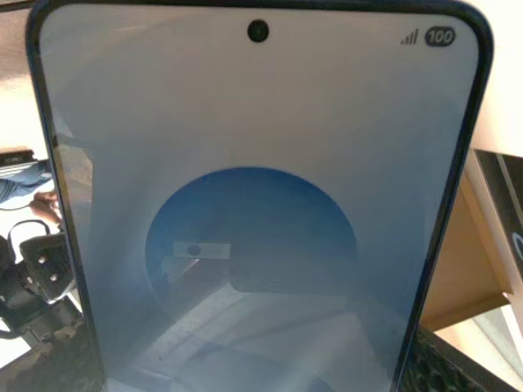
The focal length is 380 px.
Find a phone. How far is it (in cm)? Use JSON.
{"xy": [258, 121], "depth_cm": 6.2}
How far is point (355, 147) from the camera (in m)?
0.06
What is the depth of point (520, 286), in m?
0.96
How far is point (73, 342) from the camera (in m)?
0.08
